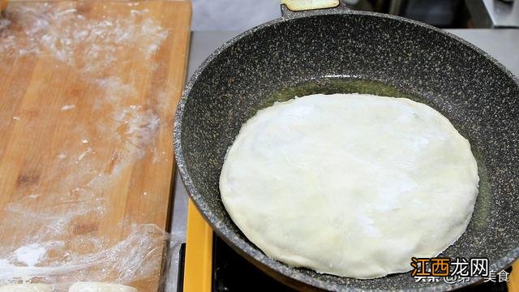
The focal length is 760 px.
longest dimension the raw dough pancake at (349, 184)
0.205 m
Depth reading at the raw dough pancake at (349, 184)?
0.604 m
